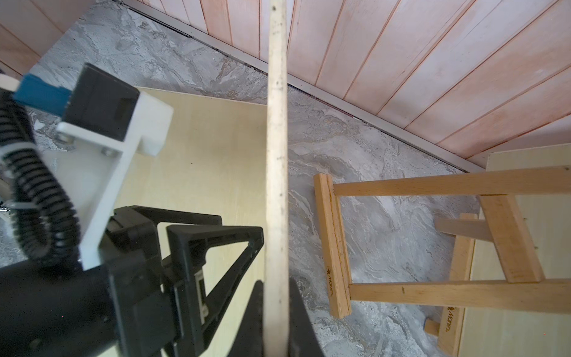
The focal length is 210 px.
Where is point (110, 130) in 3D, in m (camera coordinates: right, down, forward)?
(-0.093, -0.024, 0.105)

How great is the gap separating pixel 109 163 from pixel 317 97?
0.40m

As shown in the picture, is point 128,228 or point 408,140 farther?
point 408,140

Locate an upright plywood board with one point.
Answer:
(275, 135)

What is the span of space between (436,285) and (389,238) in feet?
0.55

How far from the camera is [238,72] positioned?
1.429 ft

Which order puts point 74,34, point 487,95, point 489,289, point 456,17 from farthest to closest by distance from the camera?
point 74,34
point 487,95
point 456,17
point 489,289

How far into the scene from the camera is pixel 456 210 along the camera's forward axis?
39.7 cm

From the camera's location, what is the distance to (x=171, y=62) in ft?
1.41

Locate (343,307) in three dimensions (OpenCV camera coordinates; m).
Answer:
(0.078, 0.165, 0.291)

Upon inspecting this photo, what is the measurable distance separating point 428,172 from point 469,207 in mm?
91

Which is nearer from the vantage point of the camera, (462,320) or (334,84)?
(462,320)

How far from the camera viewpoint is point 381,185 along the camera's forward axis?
0.870ft

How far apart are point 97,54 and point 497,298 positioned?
28.16 inches

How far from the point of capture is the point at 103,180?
0.10m

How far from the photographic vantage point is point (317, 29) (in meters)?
0.36

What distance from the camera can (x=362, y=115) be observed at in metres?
0.44

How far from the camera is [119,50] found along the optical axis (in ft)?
1.41
